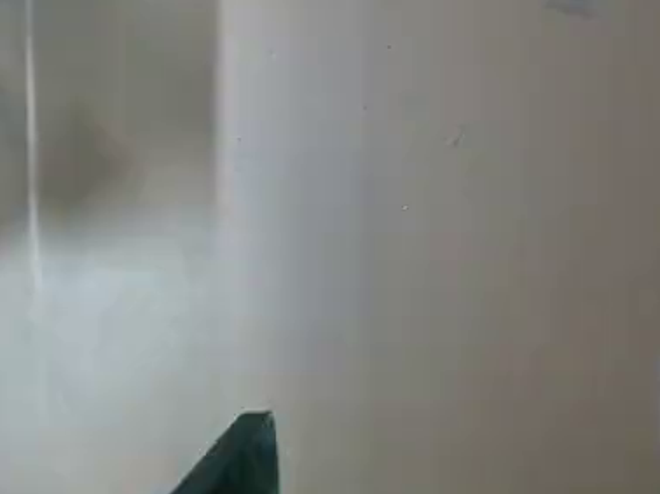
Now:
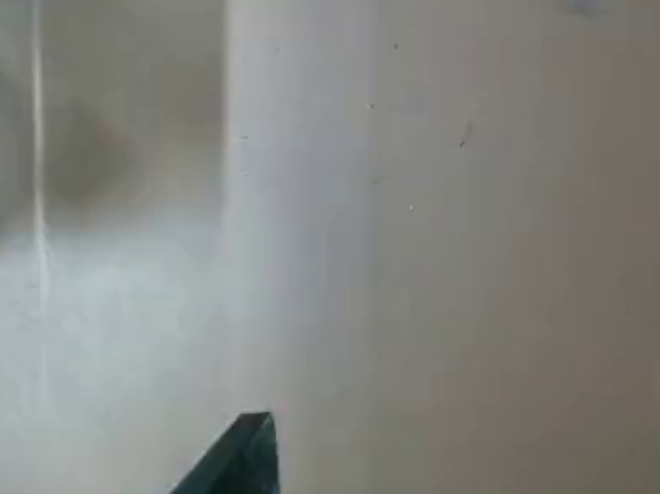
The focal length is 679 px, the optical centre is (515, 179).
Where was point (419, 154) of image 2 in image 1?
[413, 154]
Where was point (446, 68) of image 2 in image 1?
[438, 68]
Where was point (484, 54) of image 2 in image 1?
[476, 54]
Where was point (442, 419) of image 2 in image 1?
[438, 419]
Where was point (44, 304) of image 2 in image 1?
[40, 307]
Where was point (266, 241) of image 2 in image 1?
[260, 243]
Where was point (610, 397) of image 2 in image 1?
[605, 395]
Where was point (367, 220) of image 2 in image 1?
[361, 221]
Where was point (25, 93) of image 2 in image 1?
[18, 96]
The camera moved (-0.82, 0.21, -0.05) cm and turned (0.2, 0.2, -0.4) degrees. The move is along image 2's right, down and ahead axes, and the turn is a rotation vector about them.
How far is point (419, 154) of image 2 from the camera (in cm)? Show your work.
Match in image 1: (413, 154)
Lens distortion: small
Without the rotation = (413, 154) rotated by (-0.2, -0.2, 0.4) degrees = (411, 156)
Disparity in x = 411 - 419 = -8 px, too small to triangulate
Depth by eye ≈ 59.3 cm
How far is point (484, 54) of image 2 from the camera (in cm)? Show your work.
Match in image 1: (476, 54)
Lens distortion: small
Without the rotation = (476, 54) rotated by (-0.2, -0.2, 0.4) degrees = (475, 56)
Disparity in x = 475 - 484 = -9 px, too small to triangulate
Depth by eye ≈ 58.3 cm
